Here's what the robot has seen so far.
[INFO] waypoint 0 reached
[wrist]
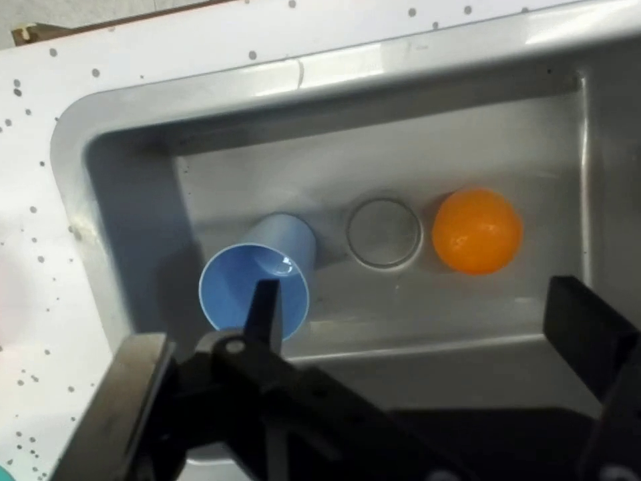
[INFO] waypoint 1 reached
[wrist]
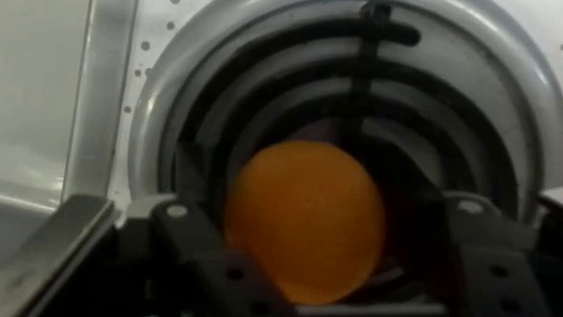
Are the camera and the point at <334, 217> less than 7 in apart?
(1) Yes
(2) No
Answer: (1) Yes
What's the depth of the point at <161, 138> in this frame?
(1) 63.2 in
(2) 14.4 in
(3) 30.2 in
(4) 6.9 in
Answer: (4) 6.9 in
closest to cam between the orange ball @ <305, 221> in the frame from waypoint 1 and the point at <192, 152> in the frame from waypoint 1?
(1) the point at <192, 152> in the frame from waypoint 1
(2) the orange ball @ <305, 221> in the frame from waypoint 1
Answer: (2) the orange ball @ <305, 221> in the frame from waypoint 1
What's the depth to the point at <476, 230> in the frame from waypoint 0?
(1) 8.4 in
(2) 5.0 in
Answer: (1) 8.4 in
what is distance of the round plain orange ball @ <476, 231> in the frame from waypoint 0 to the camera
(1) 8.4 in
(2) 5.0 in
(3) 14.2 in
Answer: (1) 8.4 in
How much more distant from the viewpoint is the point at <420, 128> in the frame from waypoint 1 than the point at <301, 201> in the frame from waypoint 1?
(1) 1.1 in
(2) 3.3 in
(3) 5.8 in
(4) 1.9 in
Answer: (1) 1.1 in
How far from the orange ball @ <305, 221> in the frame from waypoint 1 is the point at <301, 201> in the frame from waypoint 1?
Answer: 0.2 in
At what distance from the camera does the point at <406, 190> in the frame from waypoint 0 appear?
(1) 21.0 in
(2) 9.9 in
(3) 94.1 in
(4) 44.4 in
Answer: (2) 9.9 in
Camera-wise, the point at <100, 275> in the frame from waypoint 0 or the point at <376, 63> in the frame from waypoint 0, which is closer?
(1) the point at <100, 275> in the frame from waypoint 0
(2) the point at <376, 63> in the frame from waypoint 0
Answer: (2) the point at <376, 63> in the frame from waypoint 0
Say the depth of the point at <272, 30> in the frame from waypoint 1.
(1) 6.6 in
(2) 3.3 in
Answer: (1) 6.6 in
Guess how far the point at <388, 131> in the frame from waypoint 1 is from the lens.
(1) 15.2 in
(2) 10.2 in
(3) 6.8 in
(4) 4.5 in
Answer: (3) 6.8 in
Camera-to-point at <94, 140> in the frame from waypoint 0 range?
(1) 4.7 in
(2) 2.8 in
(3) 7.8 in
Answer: (3) 7.8 in
